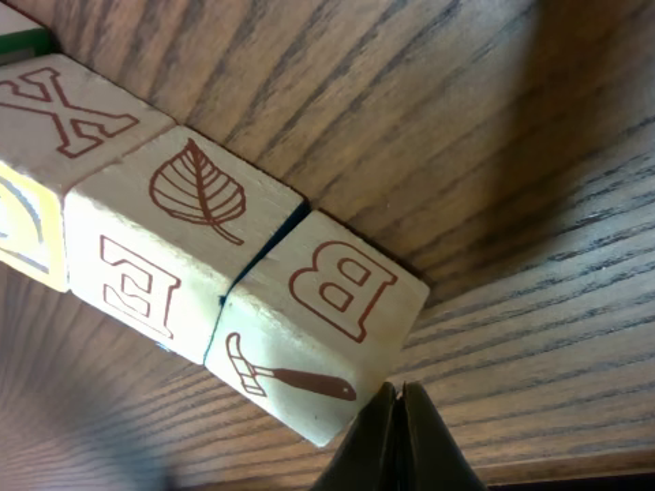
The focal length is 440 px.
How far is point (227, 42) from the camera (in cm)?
8.1
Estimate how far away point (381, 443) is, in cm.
6.6
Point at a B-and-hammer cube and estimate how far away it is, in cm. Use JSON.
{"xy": [326, 334], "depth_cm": 8.0}
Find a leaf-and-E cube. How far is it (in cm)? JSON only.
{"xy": [168, 239], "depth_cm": 7.9}
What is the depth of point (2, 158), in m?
0.076
